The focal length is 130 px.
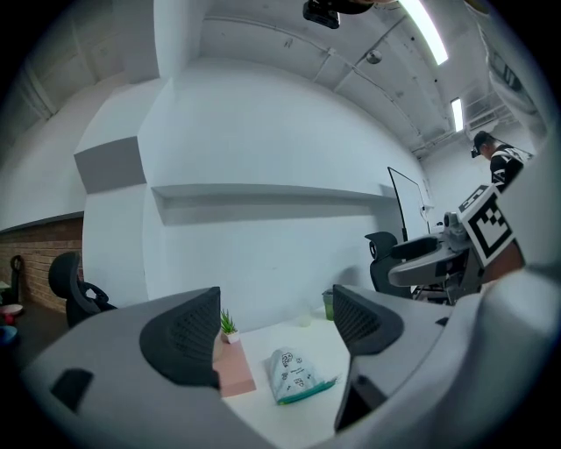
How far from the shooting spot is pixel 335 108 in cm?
110.6

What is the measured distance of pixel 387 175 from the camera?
1.19 meters

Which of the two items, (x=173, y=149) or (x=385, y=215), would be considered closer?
(x=173, y=149)

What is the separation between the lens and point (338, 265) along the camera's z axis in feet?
2.92

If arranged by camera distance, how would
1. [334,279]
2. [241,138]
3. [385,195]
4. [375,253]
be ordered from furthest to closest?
[385,195], [334,279], [375,253], [241,138]

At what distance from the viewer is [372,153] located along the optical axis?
3.814 feet

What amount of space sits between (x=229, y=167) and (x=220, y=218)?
0.868 ft

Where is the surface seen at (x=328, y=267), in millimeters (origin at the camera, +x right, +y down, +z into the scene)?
(336, 299, 854)

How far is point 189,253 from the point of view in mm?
577

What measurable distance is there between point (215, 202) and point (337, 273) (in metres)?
0.93

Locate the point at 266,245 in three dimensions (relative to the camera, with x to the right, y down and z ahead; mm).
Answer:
(-70, 120, 730)

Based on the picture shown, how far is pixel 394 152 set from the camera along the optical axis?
1557 mm

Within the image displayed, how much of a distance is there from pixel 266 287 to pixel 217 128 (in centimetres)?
90.5

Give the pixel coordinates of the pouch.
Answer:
(298, 376)

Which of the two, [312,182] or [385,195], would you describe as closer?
[312,182]

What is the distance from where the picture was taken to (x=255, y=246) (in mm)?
705

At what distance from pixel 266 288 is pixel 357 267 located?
0.75 metres

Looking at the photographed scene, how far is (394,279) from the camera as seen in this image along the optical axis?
0.14 metres
